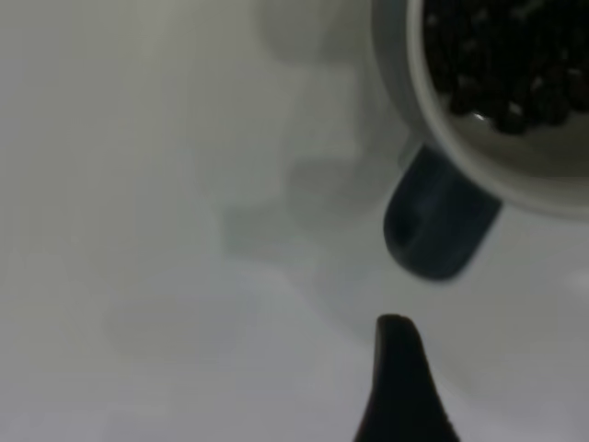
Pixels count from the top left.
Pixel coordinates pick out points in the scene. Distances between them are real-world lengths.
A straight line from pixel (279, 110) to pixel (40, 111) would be 4 in long.
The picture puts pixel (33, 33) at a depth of 9 in.
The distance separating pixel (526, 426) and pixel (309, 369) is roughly 4 in.
